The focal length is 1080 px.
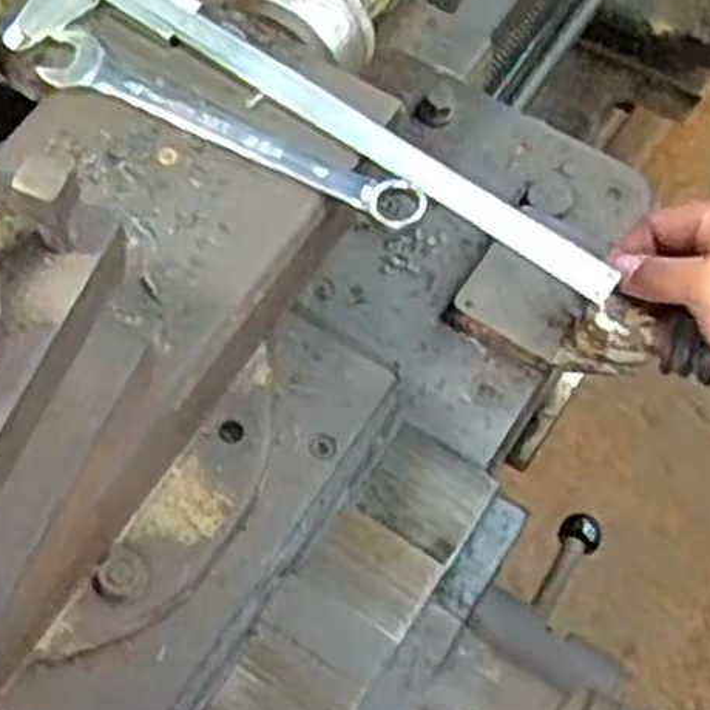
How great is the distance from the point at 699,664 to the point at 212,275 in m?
1.221

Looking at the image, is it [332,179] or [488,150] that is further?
[488,150]

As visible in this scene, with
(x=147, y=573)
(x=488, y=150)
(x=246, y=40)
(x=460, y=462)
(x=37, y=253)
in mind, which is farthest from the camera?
(x=488, y=150)

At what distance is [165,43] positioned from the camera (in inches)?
18.97

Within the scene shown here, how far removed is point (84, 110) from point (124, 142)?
0.025 meters

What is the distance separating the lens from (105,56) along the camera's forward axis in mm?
477

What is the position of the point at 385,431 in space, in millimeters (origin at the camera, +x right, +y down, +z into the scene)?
(13, 37, 525)

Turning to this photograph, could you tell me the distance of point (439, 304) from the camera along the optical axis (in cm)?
56.6

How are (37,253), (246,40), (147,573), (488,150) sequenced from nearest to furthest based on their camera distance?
(37,253) → (147,573) → (246,40) → (488,150)

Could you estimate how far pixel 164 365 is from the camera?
422 mm

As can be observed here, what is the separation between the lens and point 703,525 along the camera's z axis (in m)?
1.522

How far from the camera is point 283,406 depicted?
491 mm

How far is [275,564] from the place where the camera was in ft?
1.539

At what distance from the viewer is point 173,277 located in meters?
0.438

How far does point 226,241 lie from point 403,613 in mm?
183

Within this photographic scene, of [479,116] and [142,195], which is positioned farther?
[479,116]

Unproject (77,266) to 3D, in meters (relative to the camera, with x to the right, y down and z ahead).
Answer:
(-0.081, -0.026, 0.308)

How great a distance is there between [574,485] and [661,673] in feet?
0.858

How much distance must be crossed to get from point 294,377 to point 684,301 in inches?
7.04

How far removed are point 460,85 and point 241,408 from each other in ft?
0.873

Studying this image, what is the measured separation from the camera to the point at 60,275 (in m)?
0.305

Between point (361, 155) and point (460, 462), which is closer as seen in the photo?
point (361, 155)

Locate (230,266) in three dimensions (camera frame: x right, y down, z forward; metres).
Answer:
(-0.052, -0.036, 0.442)
